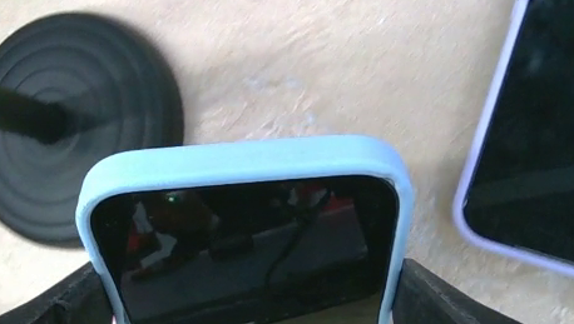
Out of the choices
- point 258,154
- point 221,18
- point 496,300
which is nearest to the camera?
point 258,154

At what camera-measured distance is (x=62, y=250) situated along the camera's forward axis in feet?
0.836

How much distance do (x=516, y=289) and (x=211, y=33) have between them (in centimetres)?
16.9

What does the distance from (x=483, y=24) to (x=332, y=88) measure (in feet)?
0.211

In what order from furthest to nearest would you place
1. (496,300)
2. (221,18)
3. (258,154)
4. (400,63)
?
(221,18) > (400,63) > (496,300) > (258,154)

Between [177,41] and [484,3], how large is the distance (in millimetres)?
133

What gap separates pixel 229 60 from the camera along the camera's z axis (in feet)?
0.819

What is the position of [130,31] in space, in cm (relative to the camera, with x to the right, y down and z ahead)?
(-7.1, -5.9, 24.9)

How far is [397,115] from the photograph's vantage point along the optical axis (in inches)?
9.03

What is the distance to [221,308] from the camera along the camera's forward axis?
0.140 meters

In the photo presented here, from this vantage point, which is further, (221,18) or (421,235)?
(221,18)

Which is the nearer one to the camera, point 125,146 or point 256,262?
point 256,262

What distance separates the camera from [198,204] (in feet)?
0.385

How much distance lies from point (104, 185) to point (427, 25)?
0.165 meters

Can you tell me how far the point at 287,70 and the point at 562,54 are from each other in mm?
106

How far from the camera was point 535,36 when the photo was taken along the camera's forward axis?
198mm

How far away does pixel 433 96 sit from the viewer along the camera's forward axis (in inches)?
8.95

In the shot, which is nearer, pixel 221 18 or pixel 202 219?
pixel 202 219

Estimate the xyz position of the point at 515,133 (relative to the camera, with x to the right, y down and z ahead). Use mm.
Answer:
(79, -10, 195)

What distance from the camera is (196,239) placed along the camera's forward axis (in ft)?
0.406

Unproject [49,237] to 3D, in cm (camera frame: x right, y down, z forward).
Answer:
(-10.9, 3.4, 24.1)

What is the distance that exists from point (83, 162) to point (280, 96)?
9.2 cm

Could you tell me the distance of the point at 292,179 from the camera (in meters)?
0.114
